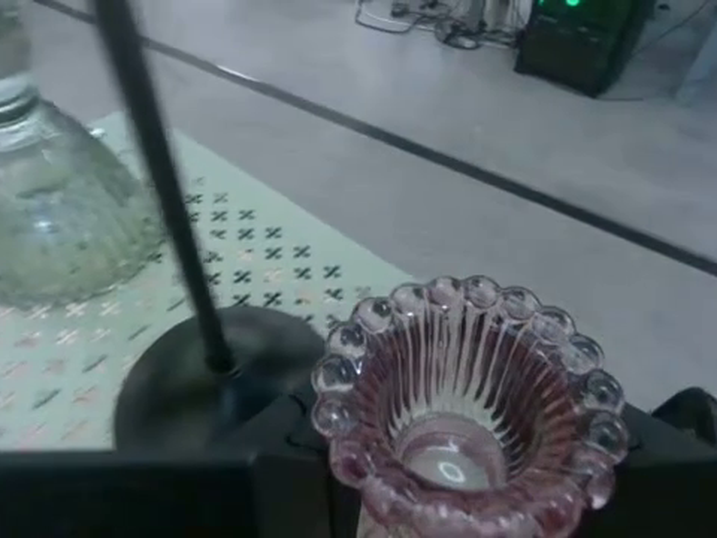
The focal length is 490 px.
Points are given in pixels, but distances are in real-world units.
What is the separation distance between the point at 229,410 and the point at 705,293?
1346mm

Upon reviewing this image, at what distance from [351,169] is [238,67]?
2.684 ft

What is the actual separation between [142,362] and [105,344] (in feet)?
0.069

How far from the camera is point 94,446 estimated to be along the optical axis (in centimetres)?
14.1

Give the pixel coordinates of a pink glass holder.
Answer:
(463, 392)

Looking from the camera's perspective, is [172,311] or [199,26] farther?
[199,26]

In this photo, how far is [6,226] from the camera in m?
0.162

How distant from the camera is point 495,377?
81 millimetres

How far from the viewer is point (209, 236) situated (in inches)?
7.76

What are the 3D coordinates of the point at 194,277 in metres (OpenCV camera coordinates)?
(-0.034, 0.002, 0.105)

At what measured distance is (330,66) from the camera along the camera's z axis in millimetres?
1776

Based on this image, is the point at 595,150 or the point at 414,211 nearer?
the point at 414,211

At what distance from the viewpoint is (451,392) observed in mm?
86

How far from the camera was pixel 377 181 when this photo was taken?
135.0 cm

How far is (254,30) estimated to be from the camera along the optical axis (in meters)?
2.064

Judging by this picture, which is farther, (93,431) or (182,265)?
(93,431)

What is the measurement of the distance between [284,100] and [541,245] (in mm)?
989

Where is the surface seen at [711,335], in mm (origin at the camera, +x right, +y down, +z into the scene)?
(824, 155, 1073)
